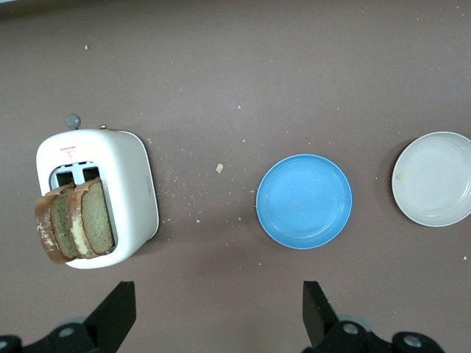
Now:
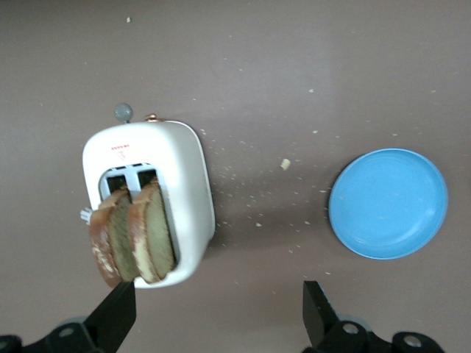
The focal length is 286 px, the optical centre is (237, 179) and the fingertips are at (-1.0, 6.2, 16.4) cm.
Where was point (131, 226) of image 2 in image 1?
[69, 208]
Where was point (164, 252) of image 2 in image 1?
[101, 234]
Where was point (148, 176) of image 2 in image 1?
[94, 174]
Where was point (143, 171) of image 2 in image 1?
[88, 168]
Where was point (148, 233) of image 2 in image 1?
[84, 213]
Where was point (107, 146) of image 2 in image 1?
[57, 147]
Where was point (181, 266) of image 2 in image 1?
[118, 248]
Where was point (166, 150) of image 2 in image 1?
[107, 151]
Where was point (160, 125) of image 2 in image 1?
[105, 132]
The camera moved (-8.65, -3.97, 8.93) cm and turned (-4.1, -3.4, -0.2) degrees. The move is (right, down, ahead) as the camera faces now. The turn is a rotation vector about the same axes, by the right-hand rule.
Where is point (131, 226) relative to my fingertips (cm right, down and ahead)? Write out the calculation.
In image 1: (69, 208)
Lens distortion: small
With the camera's turn undone = (69, 208) rotated by (4.1, 3.4, 0.2) degrees = (92, 186)
Shift in y = 186 - 226 = -40 px
Pixels from centre = 186 - 179 = 7 px
Depth = (focal length * move down - pixels from centre * move ahead) / shift = (286 * (-3.97) - 7 * 8.93) / (-40) = (-1135.42 - 62.51) / (-40) = -1197.93 / (-40) = 29.9 cm
Right of the camera = (x - centre x) * depth / focal length = (131 - 237) * 29.9 / 286 = -11.1 cm
Down from the camera = (y - centre y) * depth / focal length = (226 - 179) * 29.9 / 286 = 4.9 cm
Offset = (right, down, depth) - fingertips = (-11.1, 4.9, 29.9) - (-1.0, 6.2, 16.4) = (-10.1, -1.3, 13.5) cm
Is that point where the fingertips would close? no
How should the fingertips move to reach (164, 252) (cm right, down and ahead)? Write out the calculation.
In image 1: (101, 234)
Lens distortion: small
With the camera's turn undone = (101, 234) rotated by (4.1, 3.4, 0.2) degrees = (122, 211)
Shift in x = 122 - 164 = -42 px
Pixels from centre = 122 - 237 = -115 px
Depth = (focal length * move right - pixels from centre * move ahead) / shift = (286 * (-8.65) - (-115) * 8.93) / (-42) = (-2473.9 - (-1026.95)) / (-42) = -1446.95 / (-42) = 34.5 cm
Right of the camera = (x - centre x) * depth / focal length = (164 - 237) * 34.5 / 286 = -8.8 cm
Down from the camera = (y - centre y) * depth / focal length = (252 - 179) * 34.5 / 286 = 8.8 cm
Offset = (right, down, depth) - fingertips = (-8.8, 8.8, 34.5) - (-1.0, 6.2, 16.4) = (-7.8, 2.6, 18.1) cm
Is that point where the fingertips would close? no
